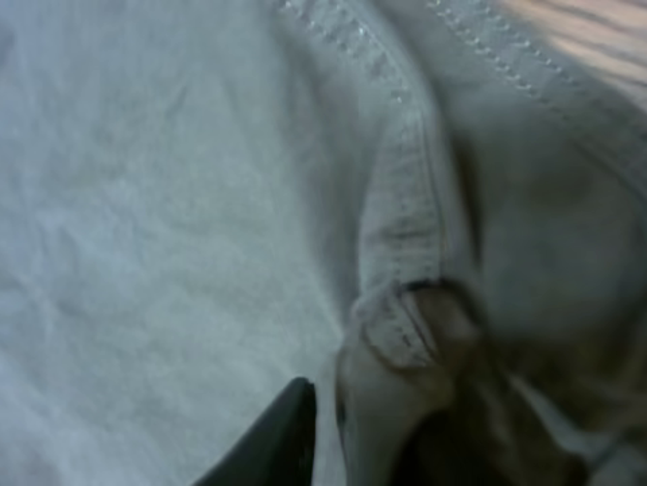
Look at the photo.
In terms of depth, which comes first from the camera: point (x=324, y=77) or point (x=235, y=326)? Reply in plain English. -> Point (x=324, y=77), I think.
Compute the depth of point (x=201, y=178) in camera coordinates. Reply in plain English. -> I'd estimate 5.6 inches.
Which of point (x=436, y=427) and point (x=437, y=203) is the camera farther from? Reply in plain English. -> Point (x=437, y=203) is more distant.
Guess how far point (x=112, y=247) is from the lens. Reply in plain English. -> It's roughly 6.4 inches from the lens.
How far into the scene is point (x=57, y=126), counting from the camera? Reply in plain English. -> About 6.6 inches.
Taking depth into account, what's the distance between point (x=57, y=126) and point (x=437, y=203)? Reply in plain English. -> It comes to 5.7 inches.
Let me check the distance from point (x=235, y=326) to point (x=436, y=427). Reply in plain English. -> ~3.4 inches
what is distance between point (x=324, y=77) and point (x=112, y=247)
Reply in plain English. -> Straight line: 3.9 inches.
